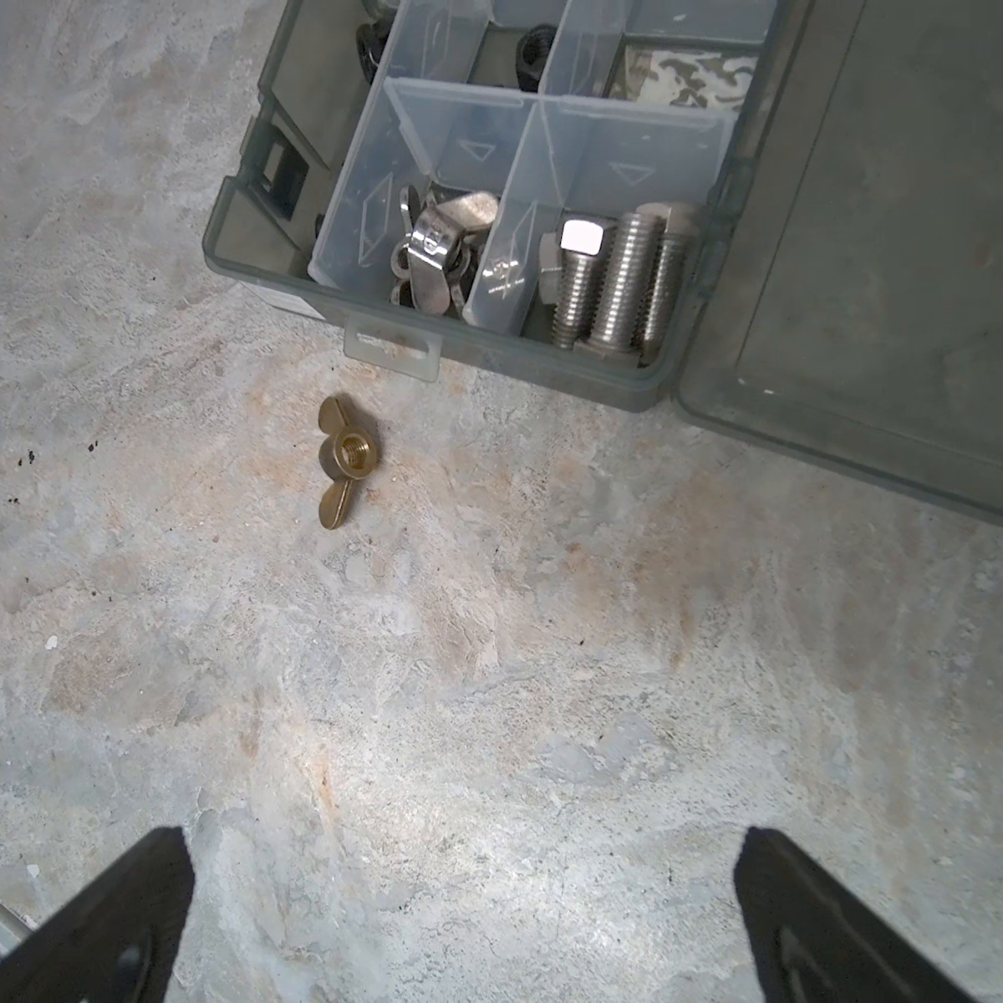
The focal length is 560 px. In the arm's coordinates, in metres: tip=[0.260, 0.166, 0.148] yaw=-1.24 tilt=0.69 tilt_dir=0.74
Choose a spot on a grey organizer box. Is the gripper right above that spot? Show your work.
Grey organizer box: pixel (562, 151)
Where the gripper would land: (564, 724)
Gap right in the picture ≈ 0.012 m
Gap up in the picture ≈ 0.199 m
Picture right, in the arm's axes = (cos(yaw), sin(yaw)) = (cos(-1.24), sin(-1.24)) = (0.325, -0.946)
Picture up, in the arm's axes = (-sin(yaw), cos(yaw)) = (0.946, 0.325)
Move = gap right × picture right + gap up × picture up = 0.012 × (0.325, -0.946) + 0.199 × (0.946, 0.325) = (0.192, 0.053) m
Target = tip + move = (0.260, 0.166) + (0.192, 0.053) = (0.452, 0.219) m
Distance to move = √(0.192² + 0.053²) = 0.199 m
Lined up (within 0.02 m)? 0.199 ≥ 0.02, so no
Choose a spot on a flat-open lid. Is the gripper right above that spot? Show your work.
Flat-open lid: pixel (997, 318)
Where the gripper would land: (564, 724)
Gap right in the picture ≈ 0.154 m
Gap up in the picture ≈ 0.133 m
Picture right, in the arm's axes = (cos(yaw), sin(yaw)) = (cos(-1.24), sin(-1.24)) = (0.325, -0.946)
Picture up, in the arm's axes = (-sin(yaw), cos(yaw)) = (0.946, 0.325)
Move = gap right × picture right + gap up × picture up = 0.154 × (0.325, -0.946) + 0.133 × (0.946, 0.325) = (0.176, -0.102) m
Target = tip + move = (0.260, 0.166) + (0.176, -0.102) = (0.436, 0.064) m
Distance to move = √(0.176² + (-0.102)²) = 0.203 m
Lined up (within 0.02 m)? 0.203 ≥ 0.02, so no
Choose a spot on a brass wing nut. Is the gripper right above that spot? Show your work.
Brass wing nut: pixel (350, 454)
Where the gripper would land: (564, 724)
Gap right in the picture ≈ -0.090 m
Gap up in the picture ≈ 0.109 m
Picture right, in the arm's axes = (cos(yaw), sin(yaw)) = (cos(-1.24), sin(-1.24)) = (0.325, -0.946)
Picture up, in the arm's axes = (-sin(yaw), cos(yaw)) = (0.946, 0.325)
Move = gap right × picture right + gap up × picture up = -0.090 × (0.325, -0.946) + 0.109 × (0.946, 0.325) = (0.074, 0.121) m
Target = tip + move = (0.260, 0.166) + (0.074, 0.121) = (0.334, 0.287) m
Distance to move = √(0.074² + 0.121²) = 0.142 m
Lined up (within 0.02 m)? 0.142 ≥ 0.02, so no
